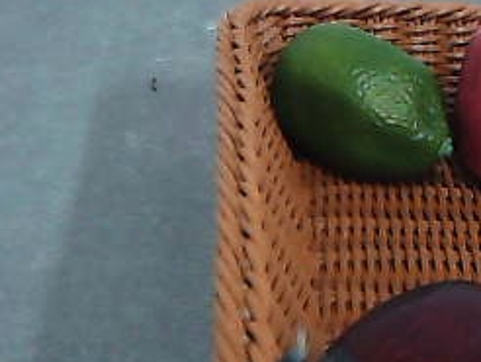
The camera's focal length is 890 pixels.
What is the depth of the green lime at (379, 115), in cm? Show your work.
Actual size ≈ 8.1 cm
Edge pixels: (278, 64), (451, 151)
Size in the image = √((451 − 278)² + (151 − 64)²) = 194 px
Distance from the camera = focal length × actual size ÷ size in the image = 890 × 8.1 ÷ 194 = 37.2 cm
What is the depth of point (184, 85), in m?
0.47
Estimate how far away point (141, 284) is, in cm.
33.1
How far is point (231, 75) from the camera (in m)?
0.34
